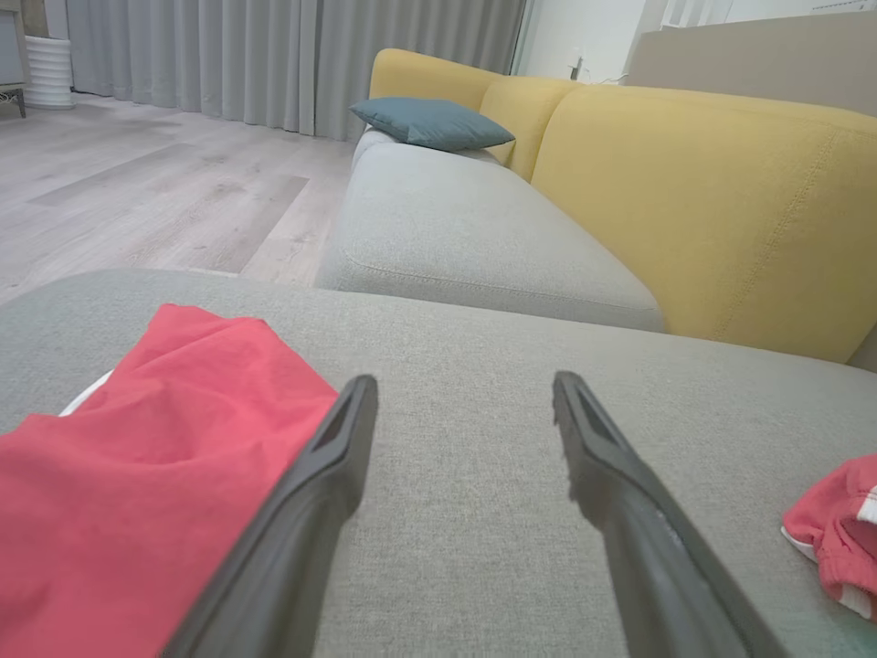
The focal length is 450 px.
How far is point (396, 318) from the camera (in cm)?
41.5
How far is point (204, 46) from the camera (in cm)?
297.1
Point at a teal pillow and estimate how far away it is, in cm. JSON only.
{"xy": [423, 122], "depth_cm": 156.0}
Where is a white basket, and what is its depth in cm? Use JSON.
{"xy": [49, 56], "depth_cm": 227.6}
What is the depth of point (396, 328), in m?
0.395
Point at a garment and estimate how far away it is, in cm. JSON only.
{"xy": [54, 556], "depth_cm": 14.0}
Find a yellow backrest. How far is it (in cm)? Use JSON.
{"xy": [760, 202], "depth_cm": 63.4}
